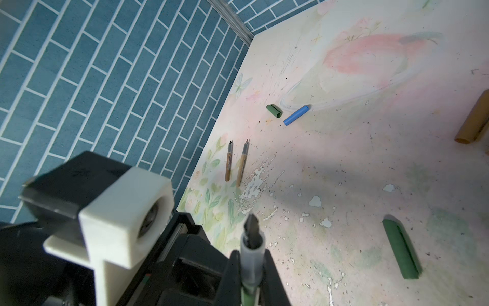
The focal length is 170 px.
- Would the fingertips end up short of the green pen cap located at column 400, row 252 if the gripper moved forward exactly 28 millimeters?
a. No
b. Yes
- b
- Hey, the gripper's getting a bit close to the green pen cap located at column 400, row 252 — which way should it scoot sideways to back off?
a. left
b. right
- a
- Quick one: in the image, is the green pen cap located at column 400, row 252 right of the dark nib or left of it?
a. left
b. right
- b
